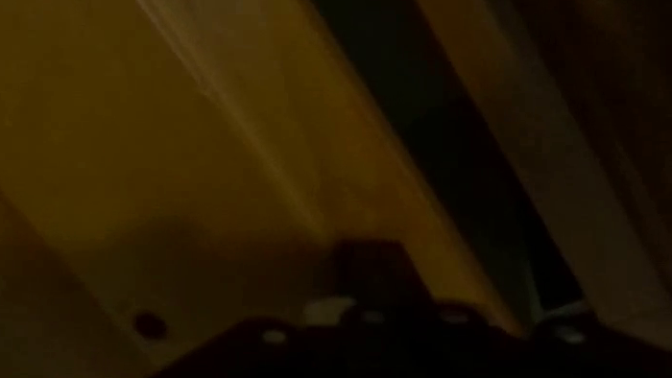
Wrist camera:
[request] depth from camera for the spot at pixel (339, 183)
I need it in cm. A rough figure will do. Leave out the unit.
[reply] 16
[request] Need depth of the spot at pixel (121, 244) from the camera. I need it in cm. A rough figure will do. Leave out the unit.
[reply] 17
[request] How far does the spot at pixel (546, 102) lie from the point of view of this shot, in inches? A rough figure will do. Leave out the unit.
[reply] 11
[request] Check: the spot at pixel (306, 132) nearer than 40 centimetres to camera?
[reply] Yes
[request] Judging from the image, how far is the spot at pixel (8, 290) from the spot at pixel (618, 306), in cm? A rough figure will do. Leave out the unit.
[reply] 26
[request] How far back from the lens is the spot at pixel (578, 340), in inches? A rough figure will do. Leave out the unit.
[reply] 5
